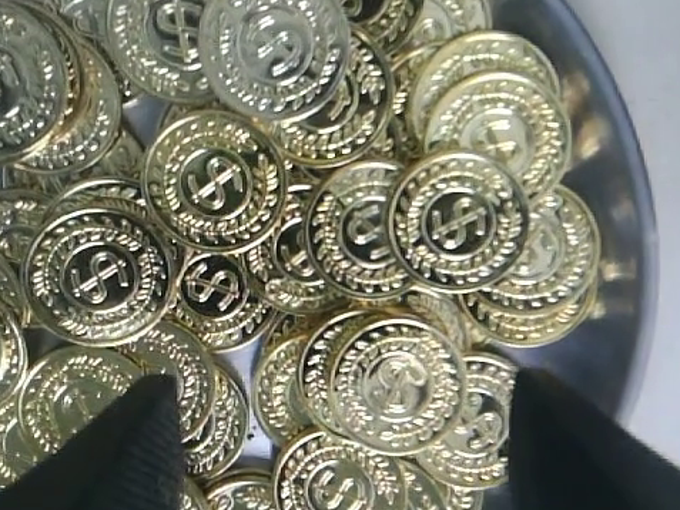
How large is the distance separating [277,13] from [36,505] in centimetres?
11.2

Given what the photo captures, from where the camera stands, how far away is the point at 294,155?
16.3 cm

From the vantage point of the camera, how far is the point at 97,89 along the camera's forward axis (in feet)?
0.524

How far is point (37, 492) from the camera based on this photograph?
0.081 meters

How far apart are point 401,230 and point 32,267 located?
86 millimetres

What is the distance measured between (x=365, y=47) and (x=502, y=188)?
0.147ft

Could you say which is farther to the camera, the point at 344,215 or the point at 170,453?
the point at 344,215

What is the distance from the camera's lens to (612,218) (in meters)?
0.175

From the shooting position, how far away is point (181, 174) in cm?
16.2

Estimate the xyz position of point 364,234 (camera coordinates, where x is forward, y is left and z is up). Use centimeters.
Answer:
(16.5, -0.6, 0.5)

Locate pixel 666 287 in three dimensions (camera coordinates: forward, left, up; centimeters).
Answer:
(18.5, -8.5, -0.8)

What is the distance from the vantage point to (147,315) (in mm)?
170

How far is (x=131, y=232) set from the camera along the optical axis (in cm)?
16.4

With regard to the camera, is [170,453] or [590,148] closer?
[170,453]

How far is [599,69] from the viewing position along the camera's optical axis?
0.167 metres

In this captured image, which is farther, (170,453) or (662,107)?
(662,107)

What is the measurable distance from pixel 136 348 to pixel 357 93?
0.082 m

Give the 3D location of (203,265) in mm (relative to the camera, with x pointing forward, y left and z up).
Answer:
(172, 34, -3)

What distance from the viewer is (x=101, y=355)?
172 millimetres

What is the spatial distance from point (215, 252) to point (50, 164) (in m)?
0.043
